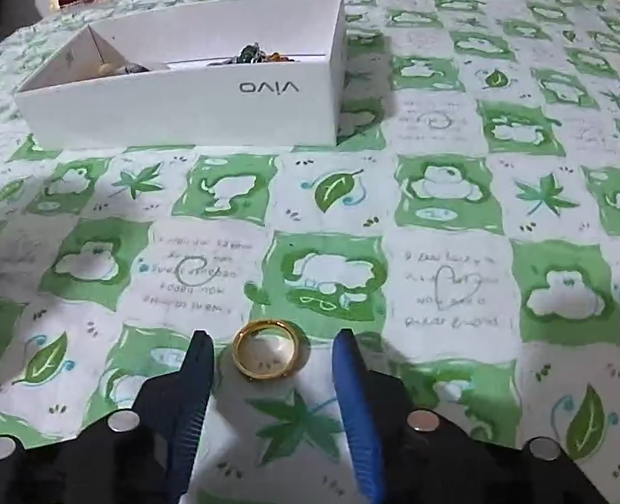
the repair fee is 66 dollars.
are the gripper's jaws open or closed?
the gripper is open.
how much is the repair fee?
the repair fee is 66 dollars.
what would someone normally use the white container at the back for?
it's normally used for packing or storing things.
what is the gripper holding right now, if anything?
nothing
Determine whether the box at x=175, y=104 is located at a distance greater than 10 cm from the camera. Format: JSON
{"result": true}
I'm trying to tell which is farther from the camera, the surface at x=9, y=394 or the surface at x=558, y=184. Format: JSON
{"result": "surface at x=558, y=184"}
